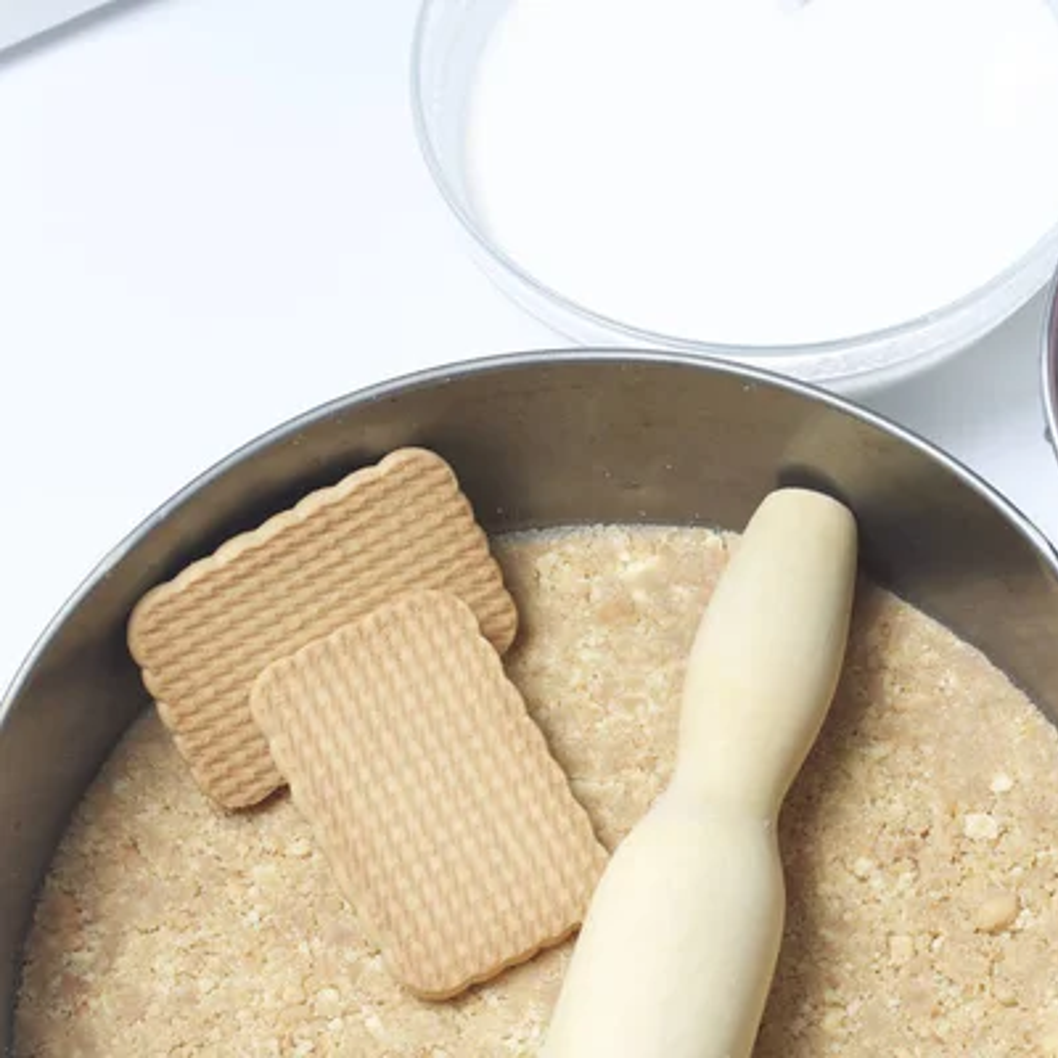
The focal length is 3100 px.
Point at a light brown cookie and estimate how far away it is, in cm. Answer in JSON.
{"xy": [432, 794], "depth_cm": 53.9}
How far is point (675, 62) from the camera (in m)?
0.624
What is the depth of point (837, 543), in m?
0.549
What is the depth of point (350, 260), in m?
0.632
